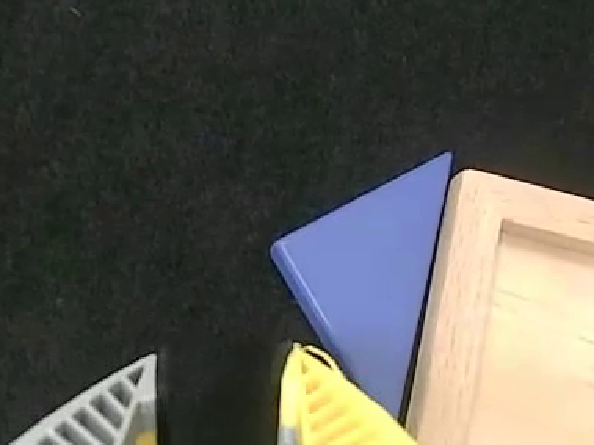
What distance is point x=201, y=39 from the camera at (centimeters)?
approximately 17.1 cm

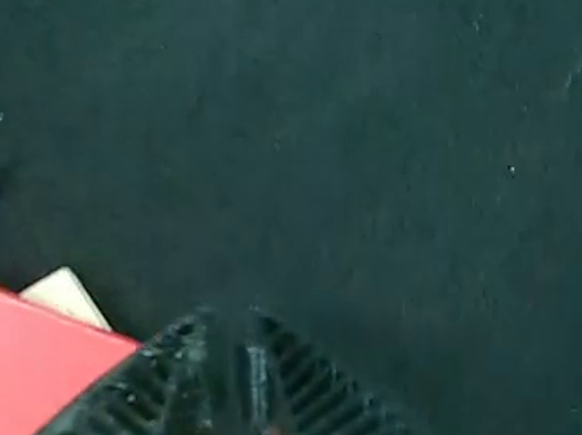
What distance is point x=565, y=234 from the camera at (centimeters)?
approximately 17.8 cm

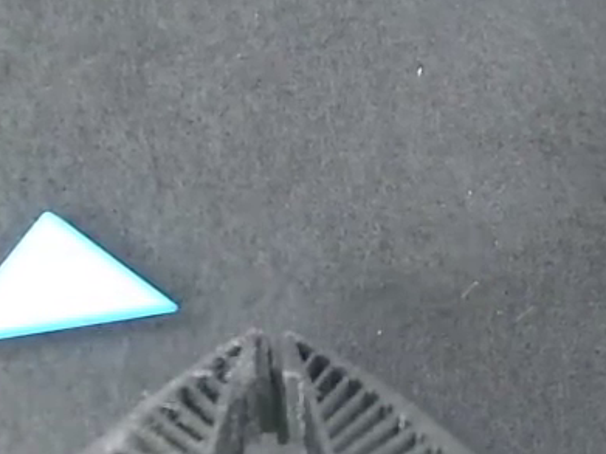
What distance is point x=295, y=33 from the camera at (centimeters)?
approximately 16.9 cm

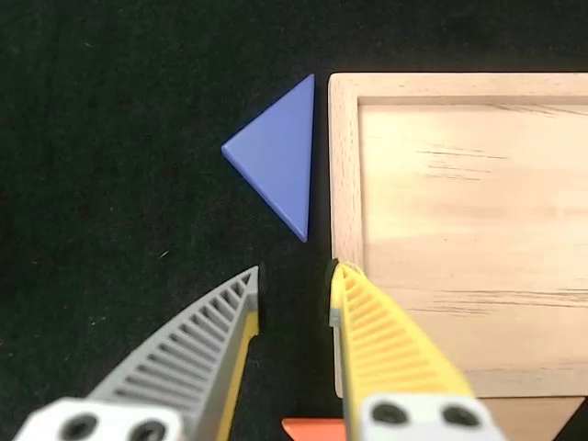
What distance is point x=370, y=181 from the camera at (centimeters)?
approximately 16.3 cm

